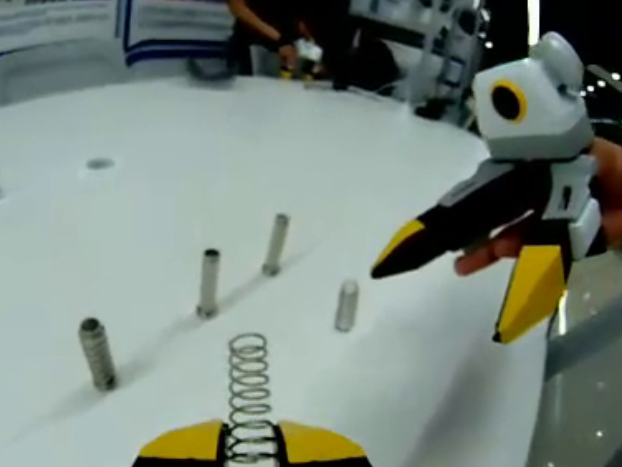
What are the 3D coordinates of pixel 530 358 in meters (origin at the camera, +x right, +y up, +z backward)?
(0.240, -0.123, -0.304)

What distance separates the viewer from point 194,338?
0.23 meters

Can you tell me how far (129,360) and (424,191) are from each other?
55.2 cm

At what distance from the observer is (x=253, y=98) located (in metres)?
0.96

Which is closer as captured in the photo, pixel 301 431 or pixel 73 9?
pixel 301 431

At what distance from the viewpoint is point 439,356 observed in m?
0.28

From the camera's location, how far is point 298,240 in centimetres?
37.2

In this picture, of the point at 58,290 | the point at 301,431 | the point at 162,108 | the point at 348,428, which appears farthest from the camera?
the point at 162,108

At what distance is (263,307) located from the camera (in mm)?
279

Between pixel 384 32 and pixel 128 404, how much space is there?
9.075ft

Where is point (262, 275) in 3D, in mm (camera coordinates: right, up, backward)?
(-43, -38, -311)

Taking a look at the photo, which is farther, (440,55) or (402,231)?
(440,55)

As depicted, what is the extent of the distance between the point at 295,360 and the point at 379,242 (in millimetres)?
212

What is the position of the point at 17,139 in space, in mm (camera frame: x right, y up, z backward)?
(-506, 183, -446)

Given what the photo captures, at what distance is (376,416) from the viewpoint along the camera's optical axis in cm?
21.6

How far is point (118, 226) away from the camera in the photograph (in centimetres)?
31.7

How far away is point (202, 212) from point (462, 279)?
314mm

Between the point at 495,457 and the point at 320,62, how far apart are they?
1594 mm

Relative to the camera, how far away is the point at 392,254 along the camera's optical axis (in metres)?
0.23

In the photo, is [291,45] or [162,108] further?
[291,45]

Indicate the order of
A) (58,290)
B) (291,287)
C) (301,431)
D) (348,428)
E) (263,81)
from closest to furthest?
(301,431)
(348,428)
(58,290)
(291,287)
(263,81)

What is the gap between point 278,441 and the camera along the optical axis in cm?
8.8

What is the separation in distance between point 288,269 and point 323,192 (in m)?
0.19
